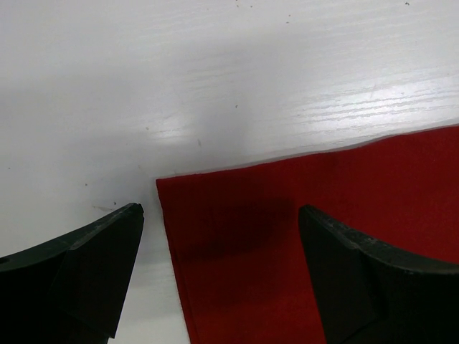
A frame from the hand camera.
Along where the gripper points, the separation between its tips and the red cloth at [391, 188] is 0.5 inches.
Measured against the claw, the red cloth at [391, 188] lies right.
